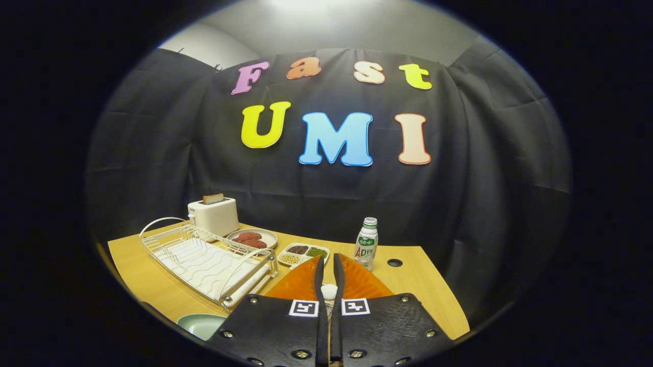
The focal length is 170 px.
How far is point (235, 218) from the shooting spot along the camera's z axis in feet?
2.053

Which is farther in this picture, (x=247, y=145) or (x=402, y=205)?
(x=247, y=145)

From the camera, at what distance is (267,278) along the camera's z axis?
0.351 m

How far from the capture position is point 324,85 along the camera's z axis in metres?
0.684

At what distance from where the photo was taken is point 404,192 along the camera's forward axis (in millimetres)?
687

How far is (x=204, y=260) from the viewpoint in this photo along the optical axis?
34.9 centimetres

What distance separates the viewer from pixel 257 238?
1.929 ft

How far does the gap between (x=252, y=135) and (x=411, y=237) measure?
97.7 cm

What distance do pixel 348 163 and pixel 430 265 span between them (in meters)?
0.569

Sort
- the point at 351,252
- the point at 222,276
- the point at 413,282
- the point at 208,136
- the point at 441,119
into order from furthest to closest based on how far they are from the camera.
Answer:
the point at 208,136 → the point at 441,119 → the point at 351,252 → the point at 413,282 → the point at 222,276

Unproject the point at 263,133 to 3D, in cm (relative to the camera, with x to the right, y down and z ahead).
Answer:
(-33.7, -32.3, 74.2)

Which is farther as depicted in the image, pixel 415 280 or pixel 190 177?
pixel 190 177

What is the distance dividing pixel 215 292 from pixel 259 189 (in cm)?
60.5

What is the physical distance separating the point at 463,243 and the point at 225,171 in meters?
1.277

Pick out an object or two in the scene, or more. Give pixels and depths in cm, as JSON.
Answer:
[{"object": "wooden table", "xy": [423, 285], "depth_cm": 33.4}]

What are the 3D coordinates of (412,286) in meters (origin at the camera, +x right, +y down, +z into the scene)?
(0.221, 0.299, 0.340)

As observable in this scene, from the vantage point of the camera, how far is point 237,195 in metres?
0.787

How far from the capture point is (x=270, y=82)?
71.0 centimetres
